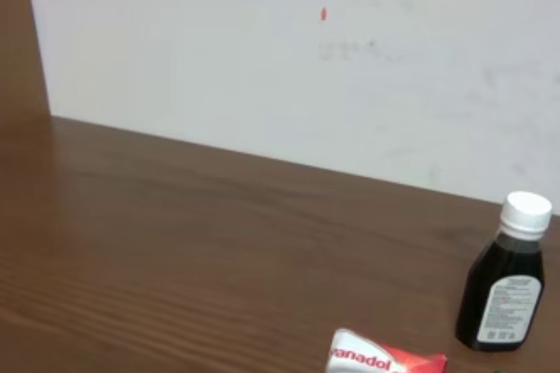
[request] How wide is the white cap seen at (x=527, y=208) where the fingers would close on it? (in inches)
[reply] 1.1 inches
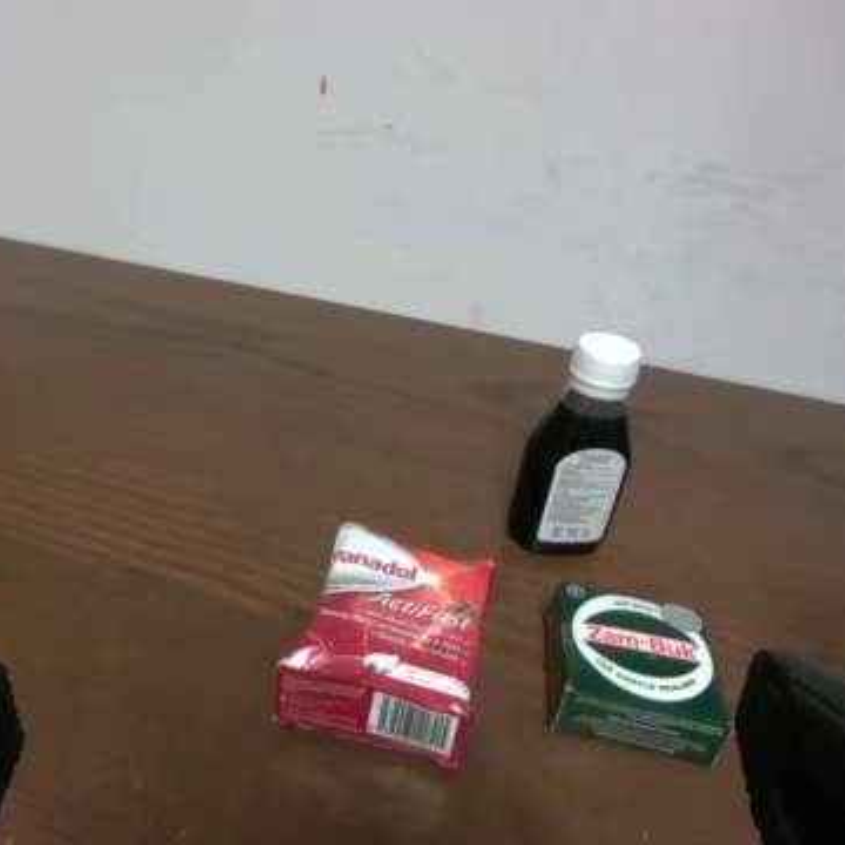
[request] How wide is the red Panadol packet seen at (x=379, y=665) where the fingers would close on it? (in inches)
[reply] 2.4 inches
